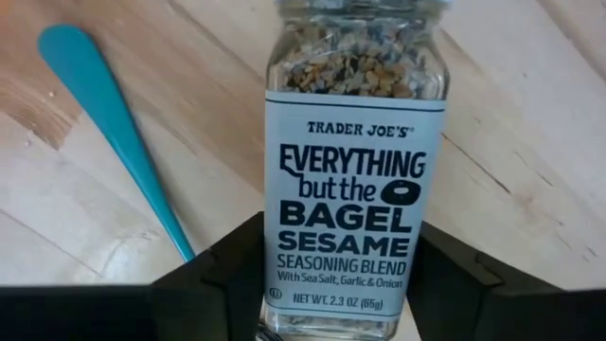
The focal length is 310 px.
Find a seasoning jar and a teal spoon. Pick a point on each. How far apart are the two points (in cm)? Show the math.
Seasoning jar: at (358, 71), depth ≈ 6.8 cm
Teal spoon: at (70, 53), depth ≈ 11.1 cm
Gap across the image ≈ 9.8 cm
Depth gap = 11.1 - 6.8 = 4.3 cm
Straight-line distance = √(gap across the image² + depth gap²) = √(9.8² + 4.3²) = 10.7 cm
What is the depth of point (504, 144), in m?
0.112
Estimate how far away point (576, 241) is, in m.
0.123
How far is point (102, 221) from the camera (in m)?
0.138
